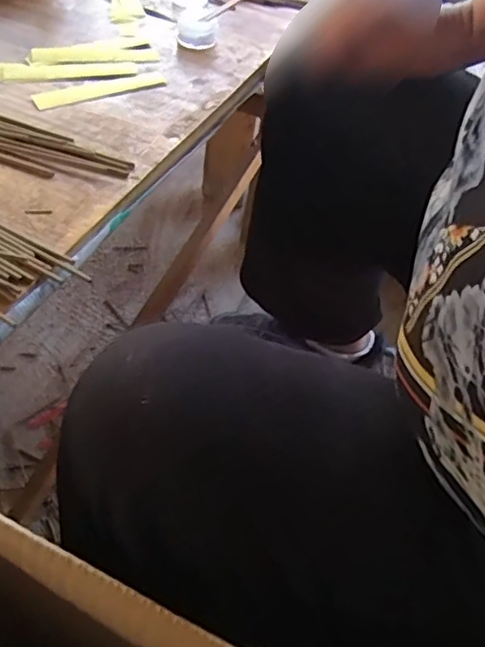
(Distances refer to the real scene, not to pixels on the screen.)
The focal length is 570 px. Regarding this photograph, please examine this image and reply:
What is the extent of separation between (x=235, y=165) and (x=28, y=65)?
0.341 m

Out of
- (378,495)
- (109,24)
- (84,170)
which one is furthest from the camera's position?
(109,24)

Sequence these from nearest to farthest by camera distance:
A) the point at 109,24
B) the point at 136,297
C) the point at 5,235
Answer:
1. the point at 5,235
2. the point at 109,24
3. the point at 136,297

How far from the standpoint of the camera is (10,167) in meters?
0.370

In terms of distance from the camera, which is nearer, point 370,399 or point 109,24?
point 370,399

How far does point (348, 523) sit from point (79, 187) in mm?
257

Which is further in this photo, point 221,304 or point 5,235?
point 221,304

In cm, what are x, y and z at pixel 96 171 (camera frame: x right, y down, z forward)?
(-10.1, -10.5, 38.1)

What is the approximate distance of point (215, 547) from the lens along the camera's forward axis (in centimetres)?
27.0

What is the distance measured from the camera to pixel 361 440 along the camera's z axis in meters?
0.286

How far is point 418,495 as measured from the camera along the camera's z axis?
273 millimetres

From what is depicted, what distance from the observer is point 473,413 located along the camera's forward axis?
0.214m

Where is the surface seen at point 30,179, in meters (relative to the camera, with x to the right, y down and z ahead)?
(-0.143, -0.097, 0.367)

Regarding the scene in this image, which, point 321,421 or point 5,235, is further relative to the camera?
point 5,235

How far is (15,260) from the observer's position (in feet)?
1.035

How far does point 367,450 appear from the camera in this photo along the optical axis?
0.284m

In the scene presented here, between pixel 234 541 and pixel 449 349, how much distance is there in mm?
129

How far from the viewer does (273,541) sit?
0.895 ft

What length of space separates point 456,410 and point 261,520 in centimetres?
10.6

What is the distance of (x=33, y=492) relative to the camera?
25.13 inches

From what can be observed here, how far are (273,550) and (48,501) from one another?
0.472 m

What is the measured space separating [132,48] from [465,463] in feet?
1.453

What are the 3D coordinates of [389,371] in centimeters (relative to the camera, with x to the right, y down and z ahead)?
(18.7, 6.0, 78.1)
